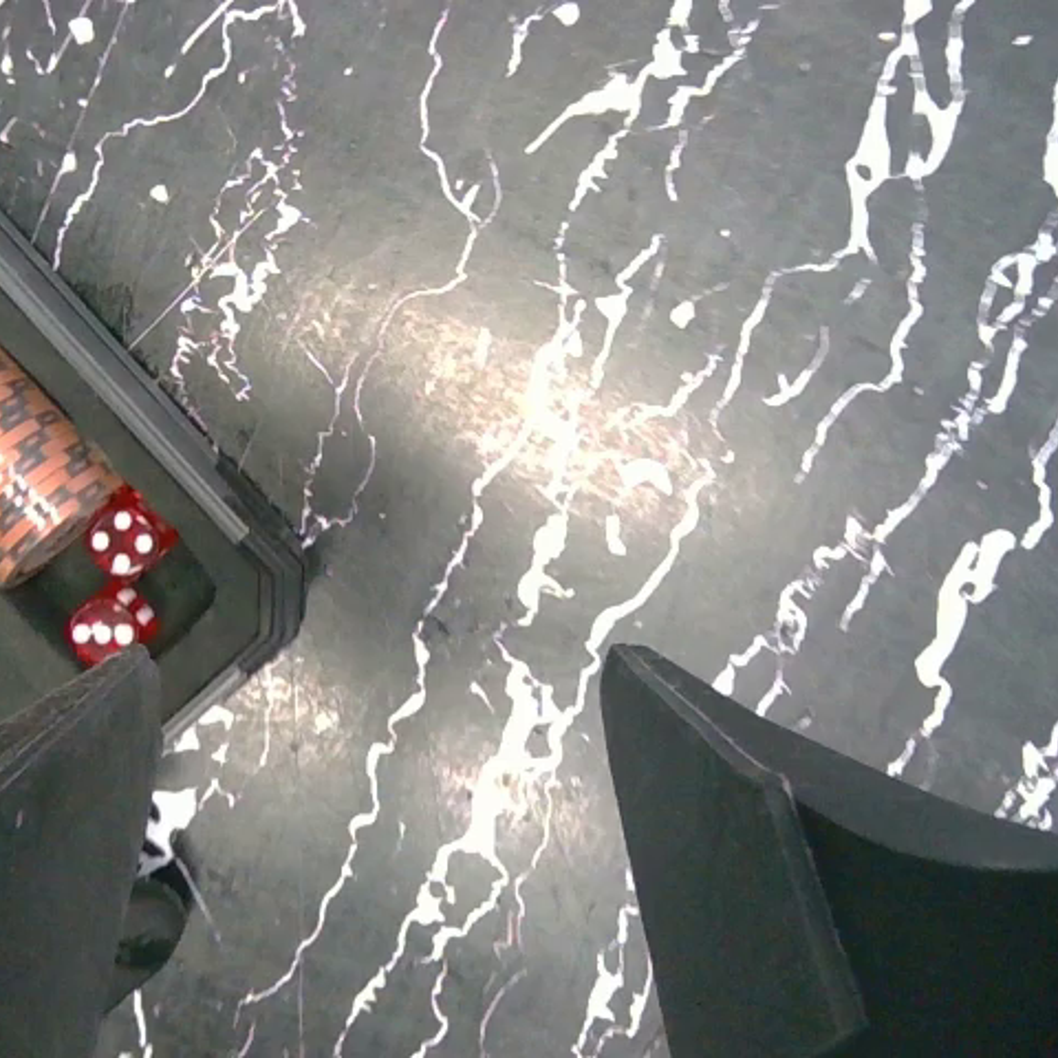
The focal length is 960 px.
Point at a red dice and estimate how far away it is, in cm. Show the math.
Position in the image: (111, 622)
Edges: (72, 638), (151, 604)
Size in pixels = √((151 - 72)² + (638 - 604)²) = 86 px
Real size ≈ 2.1 cm
Distance = focal length · real size / size in pixels = 960 · 2.1 / 86 = 23.4 cm
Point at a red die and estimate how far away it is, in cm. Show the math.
Position in the image: (131, 538)
Edges: (98, 565), (153, 511)
Size in pixels = √((153 - 98)² + (565 - 511)²) = 77 px
Real size ≈ 1.9 cm
Distance = focal length · real size / size in pixels = 960 · 1.9 / 77 = 23.7 cm
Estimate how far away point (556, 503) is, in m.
0.288
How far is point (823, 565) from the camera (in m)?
0.293
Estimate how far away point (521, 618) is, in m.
0.293
